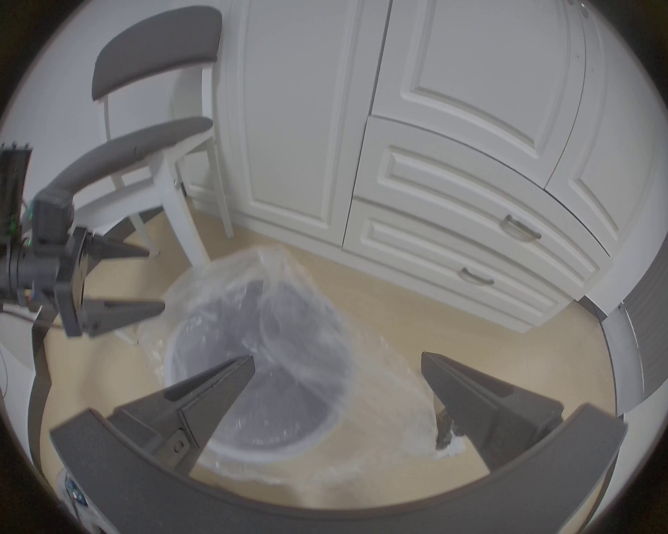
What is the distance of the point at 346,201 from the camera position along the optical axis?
0.44 meters

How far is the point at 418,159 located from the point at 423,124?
7.0cm

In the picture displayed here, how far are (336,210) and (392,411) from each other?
516mm

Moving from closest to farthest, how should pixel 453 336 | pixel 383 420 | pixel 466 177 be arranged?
pixel 466 177 → pixel 383 420 → pixel 453 336

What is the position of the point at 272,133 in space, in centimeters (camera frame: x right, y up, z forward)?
(-15.5, 34.0, 37.9)

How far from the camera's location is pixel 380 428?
304 mm

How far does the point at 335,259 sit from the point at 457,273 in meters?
0.38

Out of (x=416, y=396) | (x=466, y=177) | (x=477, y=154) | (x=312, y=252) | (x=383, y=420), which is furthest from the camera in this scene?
(x=312, y=252)

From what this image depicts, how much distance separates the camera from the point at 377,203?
1.361 feet

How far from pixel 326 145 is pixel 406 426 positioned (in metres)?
0.66

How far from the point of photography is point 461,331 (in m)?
0.49

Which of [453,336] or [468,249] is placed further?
[453,336]

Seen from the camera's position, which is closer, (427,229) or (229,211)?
(427,229)

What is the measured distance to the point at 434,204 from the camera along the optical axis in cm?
35.1

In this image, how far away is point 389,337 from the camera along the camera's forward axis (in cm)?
45.9

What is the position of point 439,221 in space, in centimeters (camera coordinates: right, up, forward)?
(24.2, 10.5, 37.3)

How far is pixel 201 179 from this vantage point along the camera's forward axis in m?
0.58

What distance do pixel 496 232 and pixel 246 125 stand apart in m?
0.68

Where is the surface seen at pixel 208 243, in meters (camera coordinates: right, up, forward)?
(-0.488, 0.092, 0.611)

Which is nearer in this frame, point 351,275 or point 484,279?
point 484,279

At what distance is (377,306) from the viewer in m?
0.52

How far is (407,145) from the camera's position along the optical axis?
11.66 inches

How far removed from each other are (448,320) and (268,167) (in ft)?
2.36
